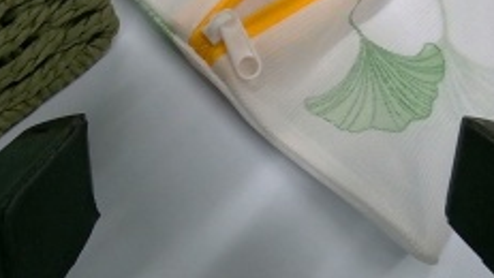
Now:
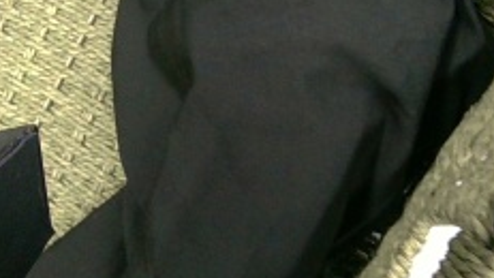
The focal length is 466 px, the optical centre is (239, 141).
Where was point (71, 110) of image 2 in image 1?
out of view
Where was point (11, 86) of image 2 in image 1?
out of view
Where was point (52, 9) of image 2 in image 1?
out of view
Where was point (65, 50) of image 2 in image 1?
out of view
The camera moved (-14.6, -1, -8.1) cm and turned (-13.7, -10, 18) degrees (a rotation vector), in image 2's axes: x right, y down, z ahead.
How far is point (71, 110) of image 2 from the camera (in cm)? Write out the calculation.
Match in image 1: out of view, so can't triangulate
Depth by eye ~ 25.1 cm
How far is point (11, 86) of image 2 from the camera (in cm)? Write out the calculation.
Match in image 1: out of view, so can't triangulate
Depth by eye ~ 25.5 cm
